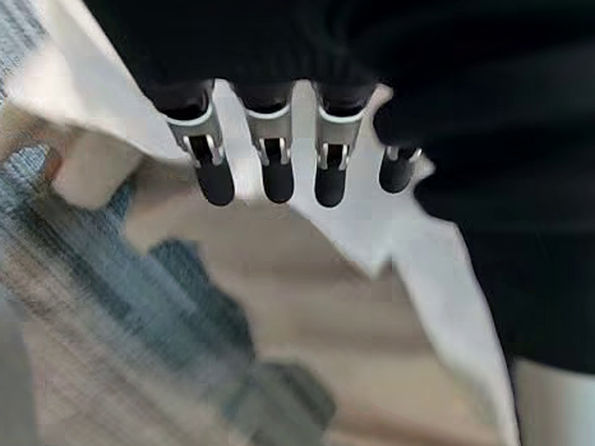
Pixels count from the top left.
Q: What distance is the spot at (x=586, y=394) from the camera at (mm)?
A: 62 millimetres.
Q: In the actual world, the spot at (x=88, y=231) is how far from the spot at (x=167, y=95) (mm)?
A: 494 millimetres.
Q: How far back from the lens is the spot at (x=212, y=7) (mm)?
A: 69 millimetres.
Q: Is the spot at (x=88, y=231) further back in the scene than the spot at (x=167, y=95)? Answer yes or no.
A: Yes.
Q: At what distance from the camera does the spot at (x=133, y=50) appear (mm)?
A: 81 millimetres.
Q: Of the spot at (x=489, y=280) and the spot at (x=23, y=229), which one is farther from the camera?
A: The spot at (x=23, y=229).
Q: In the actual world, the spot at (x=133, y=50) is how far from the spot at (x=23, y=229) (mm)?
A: 502 millimetres.
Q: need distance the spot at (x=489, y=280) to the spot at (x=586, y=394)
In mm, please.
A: 24 millimetres.
